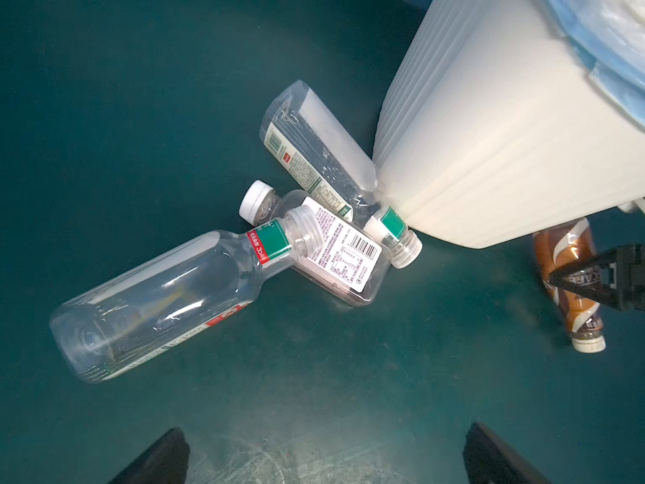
**Coming at the barcode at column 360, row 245 from the side nearest the gripper: is that from the left or right in the image?
A) right B) left**
B)

**If I stand where the camera is, which way do I move my hand to go from the barcode to the white bottle at column 134, row 317, left or right?
A) right B) left**
B)

